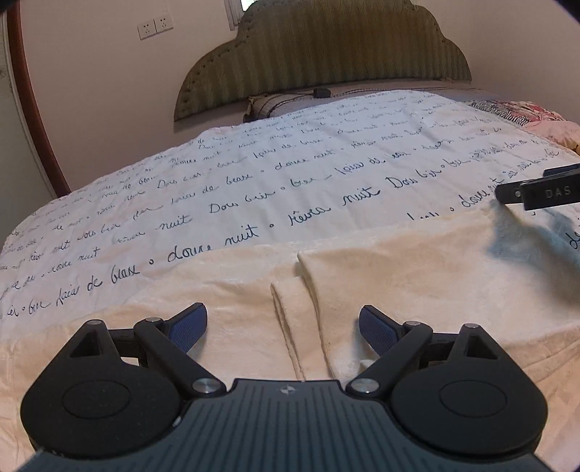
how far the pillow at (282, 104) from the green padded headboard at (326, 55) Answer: about 54.4 centimetres
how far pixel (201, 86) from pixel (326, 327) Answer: about 130.6 centimetres
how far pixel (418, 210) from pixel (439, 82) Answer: about 173.7 centimetres
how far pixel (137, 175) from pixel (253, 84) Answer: about 96.2 centimetres
